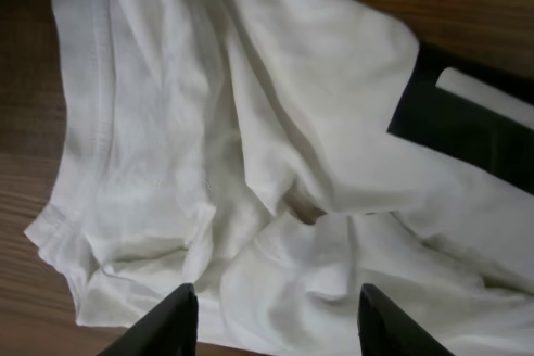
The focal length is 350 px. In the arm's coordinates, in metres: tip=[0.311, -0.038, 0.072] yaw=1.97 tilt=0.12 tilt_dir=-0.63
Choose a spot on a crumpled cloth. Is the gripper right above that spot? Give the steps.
Crumpled cloth: pixel (258, 176)
Going straight down, the gripper lands at: (297, 162)
Error right in the picture: about -0.018 m
Error up in the picture: about -0.007 m
Picture right, in the arm's axes = (cos(yaw), sin(yaw)) = (cos(1.97), sin(1.97)) = (-0.389, 0.921)
Picture up, in the arm's axes = (-sin(yaw), cos(yaw)) = (-0.921, -0.389)
Move = error right * picture right + error up * picture up = -0.018 * (-0.389, 0.921) + (-0.007) * (-0.921, -0.389) = (0.013, -0.014) m
Target = tip + move = (0.311, -0.038) + (0.013, -0.014) = (0.324, -0.052) m
Distance to move = sqrt(0.013^2 + (-0.014)^2) = 0.019 m
Lined up (within 0.02 m)? 0.019 < 0.02, so yes
